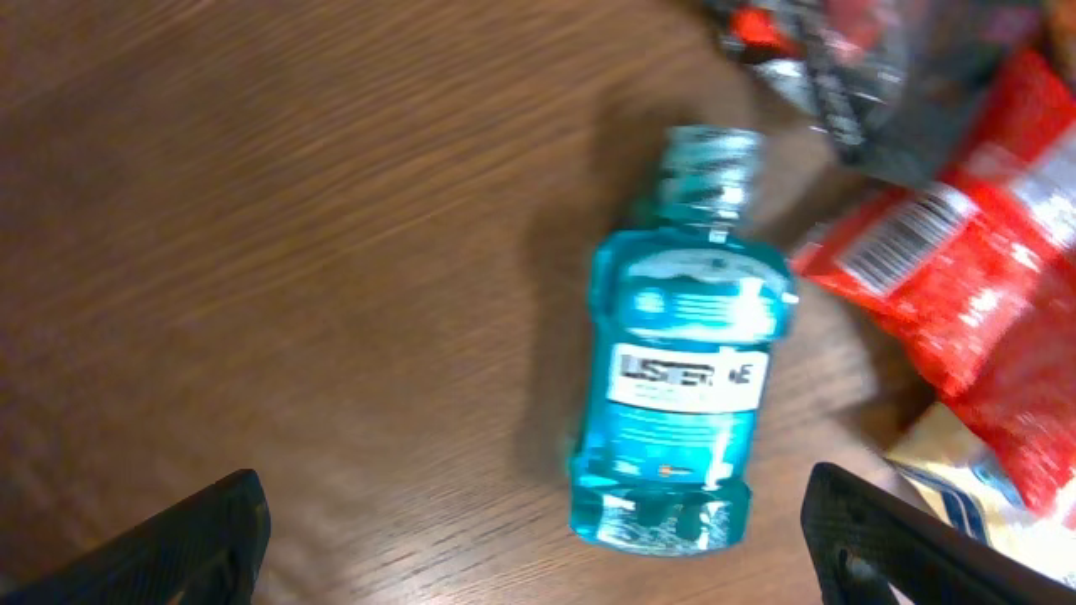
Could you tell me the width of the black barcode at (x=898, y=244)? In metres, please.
0.020 m
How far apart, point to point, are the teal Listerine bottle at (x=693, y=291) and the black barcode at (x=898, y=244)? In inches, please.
3.1 in
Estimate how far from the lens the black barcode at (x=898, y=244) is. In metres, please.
0.197 m
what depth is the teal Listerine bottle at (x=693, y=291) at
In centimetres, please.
19.1 cm
